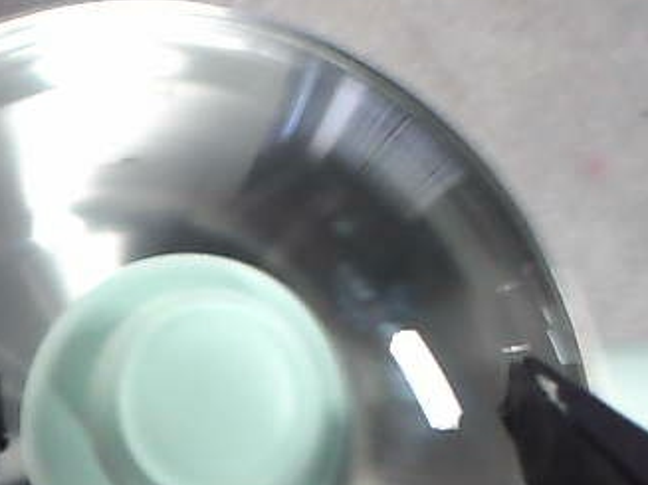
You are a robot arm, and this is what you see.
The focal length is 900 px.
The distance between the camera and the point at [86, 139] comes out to 6.4 in.
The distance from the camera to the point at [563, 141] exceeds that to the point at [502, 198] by 7.1 in.
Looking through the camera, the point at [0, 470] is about 5.3 in away.
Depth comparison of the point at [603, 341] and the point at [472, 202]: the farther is the point at [603, 341].
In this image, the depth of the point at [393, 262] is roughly 7.1 in.
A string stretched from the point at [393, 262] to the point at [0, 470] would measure 3.2 in.
